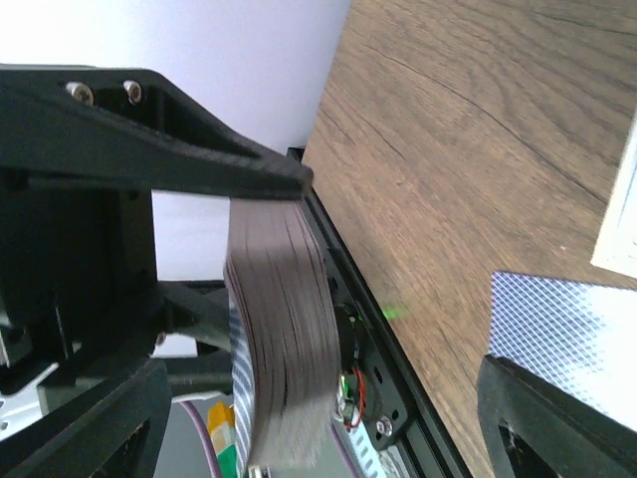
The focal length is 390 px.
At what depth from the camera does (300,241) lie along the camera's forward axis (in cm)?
7.7

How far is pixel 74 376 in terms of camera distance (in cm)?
12.2

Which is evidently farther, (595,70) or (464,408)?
(464,408)

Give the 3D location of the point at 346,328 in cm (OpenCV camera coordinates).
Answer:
(2.8, 8.2, 35.8)

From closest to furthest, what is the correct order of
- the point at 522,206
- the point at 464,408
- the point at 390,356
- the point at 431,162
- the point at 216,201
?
1. the point at 522,206
2. the point at 464,408
3. the point at 431,162
4. the point at 390,356
5. the point at 216,201

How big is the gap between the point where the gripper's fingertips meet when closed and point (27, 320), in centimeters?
9.0

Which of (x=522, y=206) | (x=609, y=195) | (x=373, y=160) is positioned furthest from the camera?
(x=373, y=160)

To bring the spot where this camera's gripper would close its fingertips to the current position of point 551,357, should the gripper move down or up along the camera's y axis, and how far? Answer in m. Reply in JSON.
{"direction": "down", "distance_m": 0.029}

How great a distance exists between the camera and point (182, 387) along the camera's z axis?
0.126 meters

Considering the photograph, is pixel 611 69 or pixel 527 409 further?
pixel 611 69

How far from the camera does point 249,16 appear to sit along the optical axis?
44.7 centimetres

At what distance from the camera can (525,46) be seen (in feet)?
0.732

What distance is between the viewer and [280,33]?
1.538ft

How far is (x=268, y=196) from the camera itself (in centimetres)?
10.0

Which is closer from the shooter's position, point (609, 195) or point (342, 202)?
point (609, 195)

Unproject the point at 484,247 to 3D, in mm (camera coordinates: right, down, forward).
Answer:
(108, 5, 248)

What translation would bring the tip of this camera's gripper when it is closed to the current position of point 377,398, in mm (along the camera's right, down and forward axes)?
(51, 104, 239)

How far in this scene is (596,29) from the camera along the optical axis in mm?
189

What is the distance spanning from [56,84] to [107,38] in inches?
16.00

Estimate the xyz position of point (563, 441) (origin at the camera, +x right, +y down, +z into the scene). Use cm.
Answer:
(4.0, 3.3, 6.2)

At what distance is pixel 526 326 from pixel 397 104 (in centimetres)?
20.7

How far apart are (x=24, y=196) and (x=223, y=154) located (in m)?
0.056

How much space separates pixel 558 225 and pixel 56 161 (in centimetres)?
22.1

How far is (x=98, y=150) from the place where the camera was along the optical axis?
9.0 cm

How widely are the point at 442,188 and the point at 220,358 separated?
209 mm

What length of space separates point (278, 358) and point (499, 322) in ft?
0.656

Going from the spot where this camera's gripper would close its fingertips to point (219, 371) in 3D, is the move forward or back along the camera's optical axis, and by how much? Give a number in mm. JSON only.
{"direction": "forward", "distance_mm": 33}
